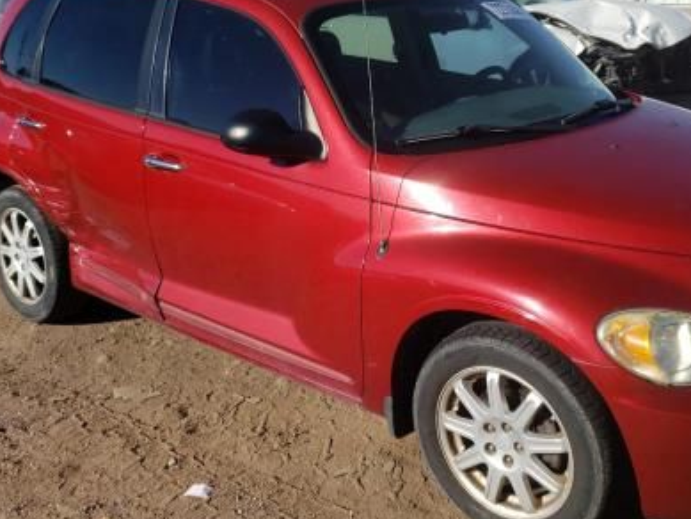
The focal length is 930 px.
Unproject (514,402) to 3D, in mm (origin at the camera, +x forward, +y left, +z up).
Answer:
(2870, -523, -443)

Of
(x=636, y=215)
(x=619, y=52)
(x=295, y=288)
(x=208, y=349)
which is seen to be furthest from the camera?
(x=619, y=52)

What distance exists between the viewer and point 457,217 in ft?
9.58

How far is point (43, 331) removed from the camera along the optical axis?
4.80m

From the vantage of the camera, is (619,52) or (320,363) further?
(619,52)

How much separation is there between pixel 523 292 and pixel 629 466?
0.60m

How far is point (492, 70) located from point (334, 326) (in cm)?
126

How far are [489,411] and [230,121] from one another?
1.40 metres

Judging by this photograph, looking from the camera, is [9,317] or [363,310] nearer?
[363,310]

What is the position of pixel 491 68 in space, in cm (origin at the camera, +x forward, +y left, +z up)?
(374, -59, 78)

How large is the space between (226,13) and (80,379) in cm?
177

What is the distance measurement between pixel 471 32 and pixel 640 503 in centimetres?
212

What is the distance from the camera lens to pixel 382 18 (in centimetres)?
368

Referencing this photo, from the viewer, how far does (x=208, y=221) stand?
3.61 meters

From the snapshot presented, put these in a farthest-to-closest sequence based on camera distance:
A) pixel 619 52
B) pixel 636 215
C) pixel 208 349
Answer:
1. pixel 619 52
2. pixel 208 349
3. pixel 636 215

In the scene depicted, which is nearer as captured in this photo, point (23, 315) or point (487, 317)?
point (487, 317)

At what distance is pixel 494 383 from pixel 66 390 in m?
2.15

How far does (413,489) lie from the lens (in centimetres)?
334

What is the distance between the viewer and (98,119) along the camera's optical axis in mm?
4021

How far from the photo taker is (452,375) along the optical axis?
2.96m

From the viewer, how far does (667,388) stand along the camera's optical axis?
8.34 ft

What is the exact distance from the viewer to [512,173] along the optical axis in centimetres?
299

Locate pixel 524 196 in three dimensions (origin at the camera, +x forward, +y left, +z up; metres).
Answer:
(2.88, -0.56, 0.20)
